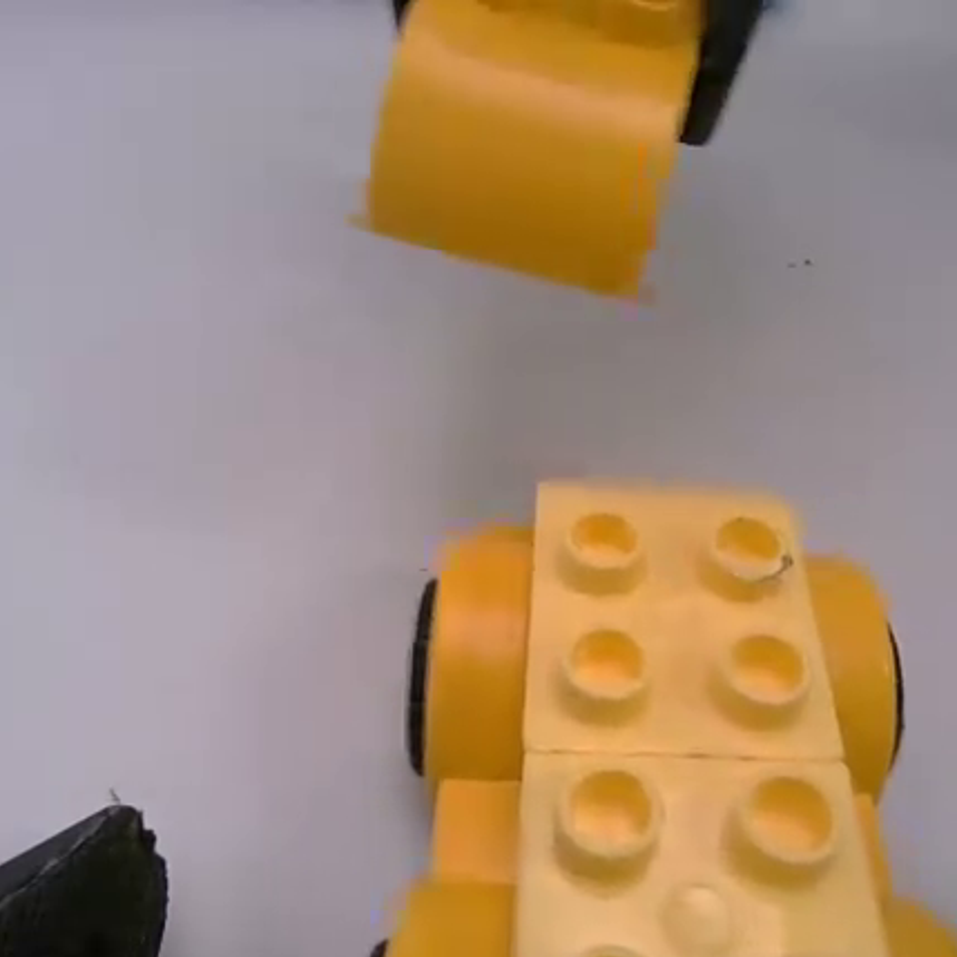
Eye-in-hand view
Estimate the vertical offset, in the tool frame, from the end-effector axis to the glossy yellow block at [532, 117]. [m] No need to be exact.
up 0.07
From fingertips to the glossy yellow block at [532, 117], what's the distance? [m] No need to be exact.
0.08
